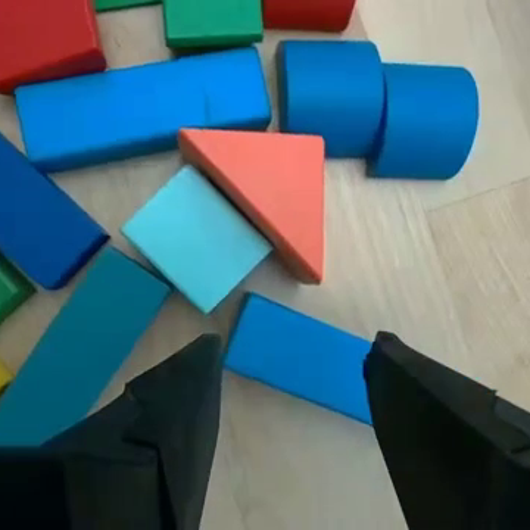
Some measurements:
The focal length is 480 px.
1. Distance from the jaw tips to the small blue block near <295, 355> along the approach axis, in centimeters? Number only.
3.3
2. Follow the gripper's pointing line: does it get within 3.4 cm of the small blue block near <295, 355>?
yes
